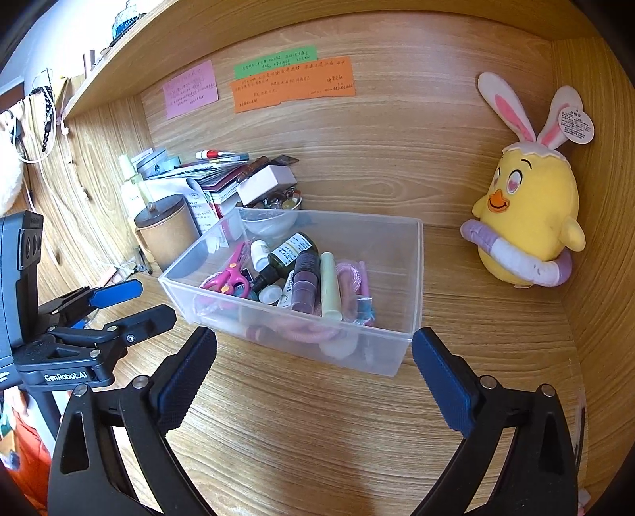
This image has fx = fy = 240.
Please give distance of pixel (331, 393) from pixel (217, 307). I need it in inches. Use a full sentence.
The direct distance between pixel (331, 393) and pixel (217, 307) works out to 5.2 in.
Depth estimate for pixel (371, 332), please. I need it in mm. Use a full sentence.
The camera sees pixel (371, 332) at a depth of 156 mm.
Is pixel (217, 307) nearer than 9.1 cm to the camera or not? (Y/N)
N
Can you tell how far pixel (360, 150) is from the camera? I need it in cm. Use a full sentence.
Looking through the camera, pixel (360, 150) is about 34.1 cm away.
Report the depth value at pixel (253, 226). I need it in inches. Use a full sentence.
Along the camera's viewing axis, pixel (253, 226) is 14.2 in out.
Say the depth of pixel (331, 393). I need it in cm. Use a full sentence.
Seen from the camera, pixel (331, 393) lies at a depth of 19.4 cm.
